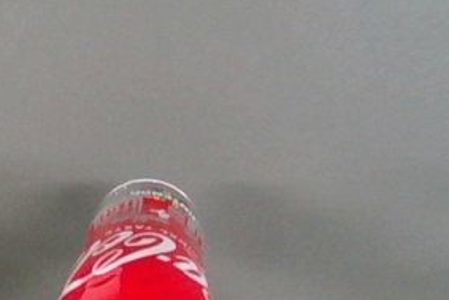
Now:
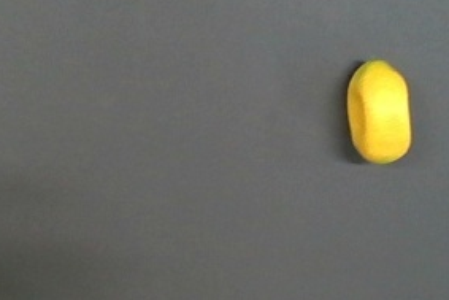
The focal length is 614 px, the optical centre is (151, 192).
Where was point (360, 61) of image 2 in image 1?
out of view
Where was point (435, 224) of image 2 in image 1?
out of view
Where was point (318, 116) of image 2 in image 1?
out of view
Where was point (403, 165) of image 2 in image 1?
out of view
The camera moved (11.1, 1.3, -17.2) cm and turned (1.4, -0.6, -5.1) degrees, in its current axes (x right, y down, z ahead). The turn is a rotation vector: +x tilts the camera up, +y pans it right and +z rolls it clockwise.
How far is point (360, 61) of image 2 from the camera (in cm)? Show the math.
Same point in image 1: out of view, so can't triangulate
Depth by eye ≈ 51.5 cm
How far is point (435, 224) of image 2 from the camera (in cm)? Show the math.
Same point in image 1: out of view, so can't triangulate
Depth by eye ≈ 55.7 cm
